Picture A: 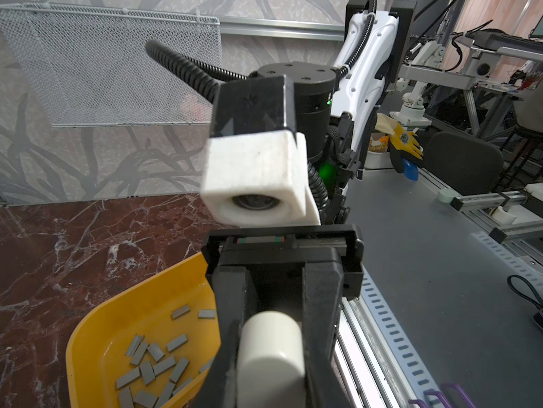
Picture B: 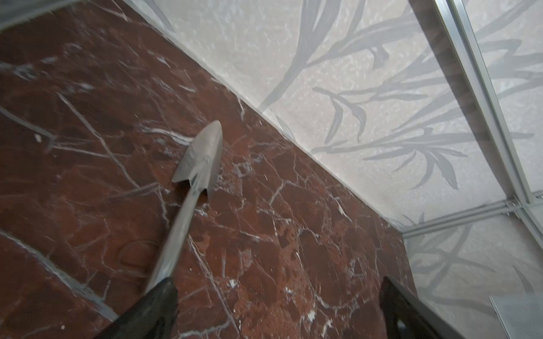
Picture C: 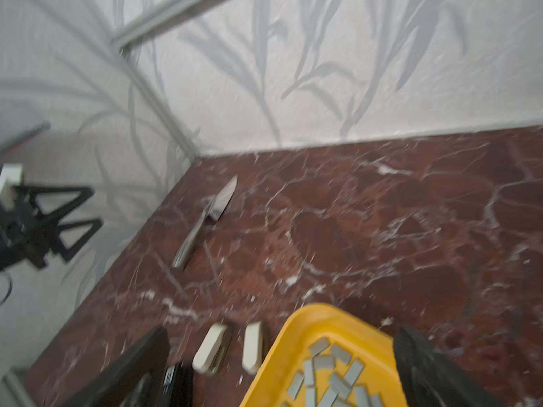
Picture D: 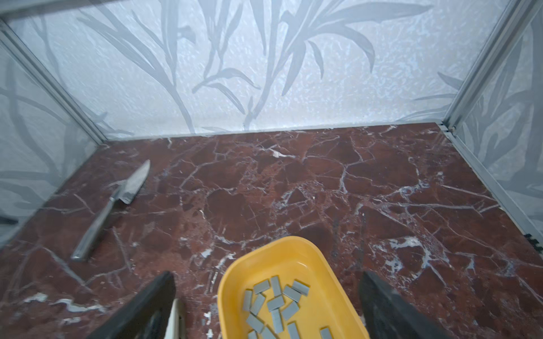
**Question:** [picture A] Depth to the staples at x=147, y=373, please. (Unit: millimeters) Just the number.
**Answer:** 314

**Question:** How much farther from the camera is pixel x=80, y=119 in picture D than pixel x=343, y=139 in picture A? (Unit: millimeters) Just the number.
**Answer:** 437

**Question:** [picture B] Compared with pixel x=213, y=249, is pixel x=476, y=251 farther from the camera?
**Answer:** Yes

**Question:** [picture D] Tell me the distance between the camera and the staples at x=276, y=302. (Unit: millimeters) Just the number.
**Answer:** 306

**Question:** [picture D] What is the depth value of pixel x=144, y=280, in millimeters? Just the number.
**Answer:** 370

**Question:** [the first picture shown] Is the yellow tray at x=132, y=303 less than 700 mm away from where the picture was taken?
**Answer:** Yes

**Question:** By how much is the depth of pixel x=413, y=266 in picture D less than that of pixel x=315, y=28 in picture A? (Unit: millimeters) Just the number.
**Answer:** 225

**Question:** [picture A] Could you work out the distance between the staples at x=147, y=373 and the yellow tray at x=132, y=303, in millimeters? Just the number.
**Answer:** 93

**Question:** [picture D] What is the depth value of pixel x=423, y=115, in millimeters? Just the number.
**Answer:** 555

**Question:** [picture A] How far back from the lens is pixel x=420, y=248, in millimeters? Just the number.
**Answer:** 532

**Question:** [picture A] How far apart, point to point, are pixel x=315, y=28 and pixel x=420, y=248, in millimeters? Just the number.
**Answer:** 546

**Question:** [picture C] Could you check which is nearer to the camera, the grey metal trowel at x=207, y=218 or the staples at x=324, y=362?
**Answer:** staples

